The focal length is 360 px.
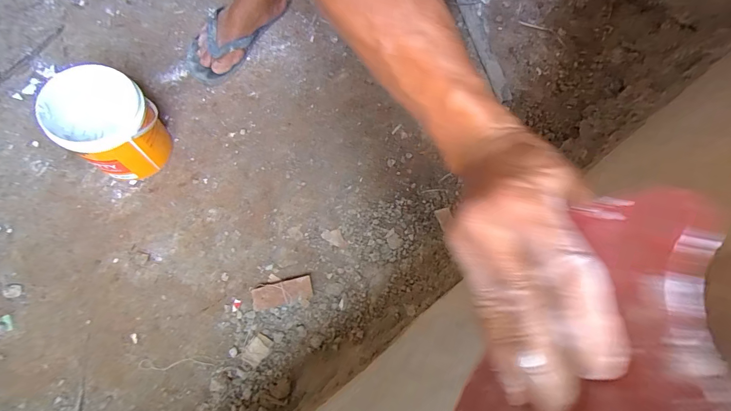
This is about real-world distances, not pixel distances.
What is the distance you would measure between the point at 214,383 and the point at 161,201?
36.8cm

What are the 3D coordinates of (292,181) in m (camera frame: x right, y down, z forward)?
(-0.150, -0.049, 0.742)

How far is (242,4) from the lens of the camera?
71.6 centimetres

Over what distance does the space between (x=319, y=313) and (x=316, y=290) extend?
4.4 centimetres

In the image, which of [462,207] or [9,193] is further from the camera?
[9,193]

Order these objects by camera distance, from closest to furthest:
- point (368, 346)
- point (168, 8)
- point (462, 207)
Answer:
point (462, 207) → point (368, 346) → point (168, 8)

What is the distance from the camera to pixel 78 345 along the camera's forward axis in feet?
2.203

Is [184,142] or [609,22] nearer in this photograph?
[184,142]

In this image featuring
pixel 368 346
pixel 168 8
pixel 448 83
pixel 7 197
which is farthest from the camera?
pixel 168 8

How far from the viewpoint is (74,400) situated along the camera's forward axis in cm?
65.7

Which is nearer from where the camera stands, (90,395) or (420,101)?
(420,101)

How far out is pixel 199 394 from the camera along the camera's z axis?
66.4 centimetres

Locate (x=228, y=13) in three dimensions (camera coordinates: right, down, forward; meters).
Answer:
(-0.282, -0.396, 0.746)

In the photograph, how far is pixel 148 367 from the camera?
2.186 ft

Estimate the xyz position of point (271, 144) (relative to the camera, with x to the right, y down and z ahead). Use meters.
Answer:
(-0.198, -0.128, 0.764)

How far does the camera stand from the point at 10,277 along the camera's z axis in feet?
2.264

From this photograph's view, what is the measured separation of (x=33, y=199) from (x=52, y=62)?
296 mm

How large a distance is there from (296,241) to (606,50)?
2.786ft

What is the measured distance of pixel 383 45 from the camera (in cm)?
28.1

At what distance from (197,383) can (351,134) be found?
1.870ft

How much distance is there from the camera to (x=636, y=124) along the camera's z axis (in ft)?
2.366

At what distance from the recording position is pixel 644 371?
0.145m

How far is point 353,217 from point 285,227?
0.451 ft
